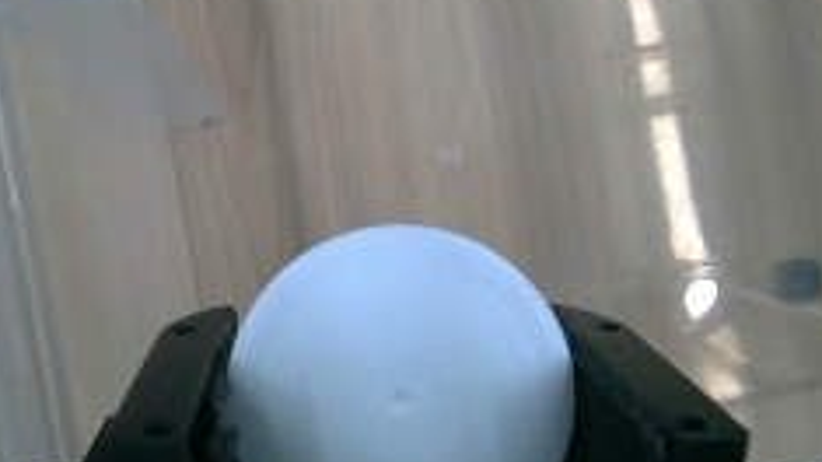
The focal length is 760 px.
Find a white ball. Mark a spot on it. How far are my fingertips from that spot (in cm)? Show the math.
Where the fingertips would meet: at (384, 356), depth ≈ 11.2 cm
White ball: at (400, 369), depth ≈ 8.4 cm
Ahead = object depth − fingertip depth = 8.4 − 11.2 = -2.8 cm
Right of the fingertips ≈ 0.0 cm
Down from the fingertips ≈ 0.0 cm
Distance = √(ahead² + right² + down²) = √((-2.8)² + 0.0² + 0.0²) = 2.8 cm
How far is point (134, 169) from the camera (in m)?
0.19
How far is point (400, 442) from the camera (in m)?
0.09
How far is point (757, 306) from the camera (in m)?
0.19
